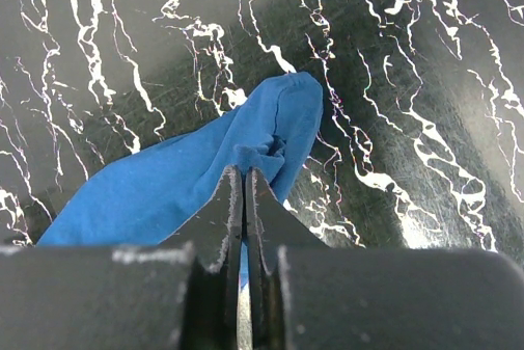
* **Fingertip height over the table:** 23.4cm
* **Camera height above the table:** 37.6cm
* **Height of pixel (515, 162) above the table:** 0.0cm
